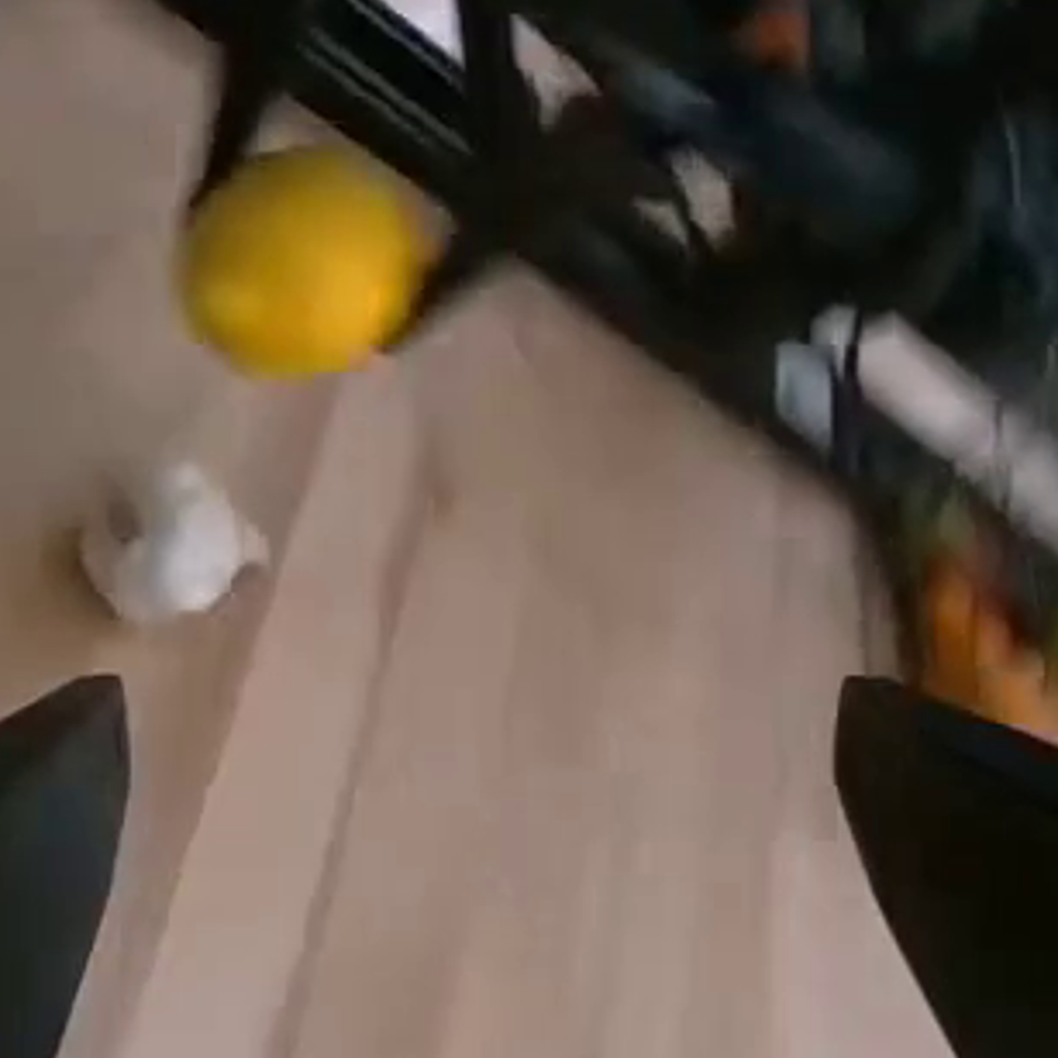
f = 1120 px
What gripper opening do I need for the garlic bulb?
5 centimeters
